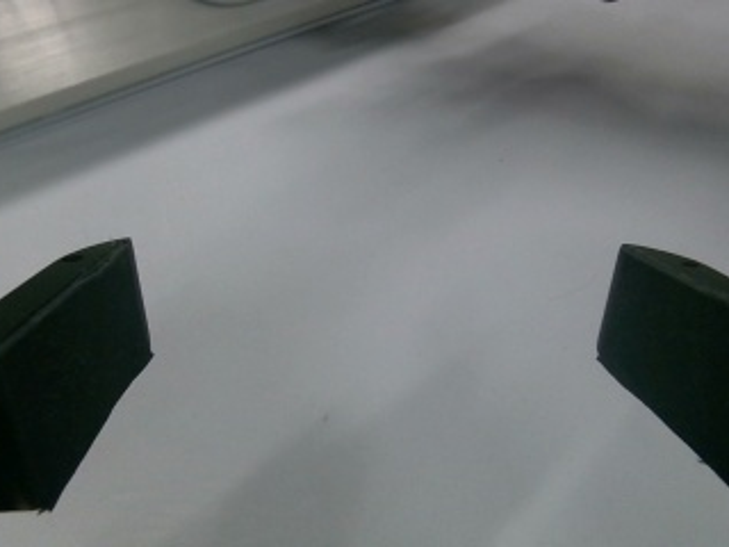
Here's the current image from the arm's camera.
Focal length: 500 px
At what distance from the camera does the shiny metal rail seen at (x=85, y=58) appear (mm)? No need to be exact.
244 mm
How far is the surface at (x=588, y=85) beyond the surface at (x=48, y=390) as seen from the camera (mm)? No need to be exact.
214 mm
Calculate the distance from the shiny metal rail seen at (x=85, y=58) to the surface at (x=283, y=313). (Unit: mm) No need to be exact.
183 mm
Relative to the surface at (x=377, y=304), how far back does the surface at (x=474, y=126) sit (mm)? No need to be exact.
72 mm
